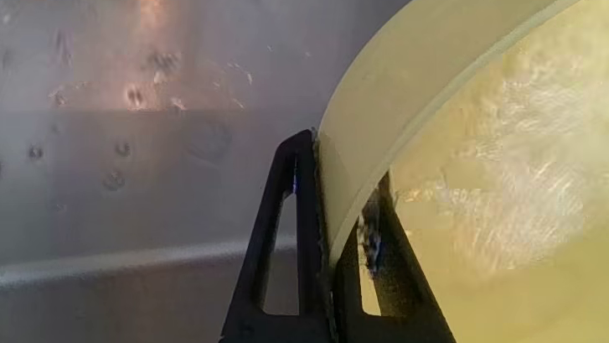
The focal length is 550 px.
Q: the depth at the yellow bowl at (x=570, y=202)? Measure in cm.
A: 17.3 centimeters
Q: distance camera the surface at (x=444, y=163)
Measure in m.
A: 0.165 meters
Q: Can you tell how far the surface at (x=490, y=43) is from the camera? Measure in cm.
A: 8.4 centimeters
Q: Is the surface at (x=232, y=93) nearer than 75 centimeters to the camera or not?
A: yes
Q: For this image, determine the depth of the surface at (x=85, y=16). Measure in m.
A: 0.330 meters
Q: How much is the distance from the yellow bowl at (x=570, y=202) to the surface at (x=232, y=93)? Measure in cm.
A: 27.1 centimeters
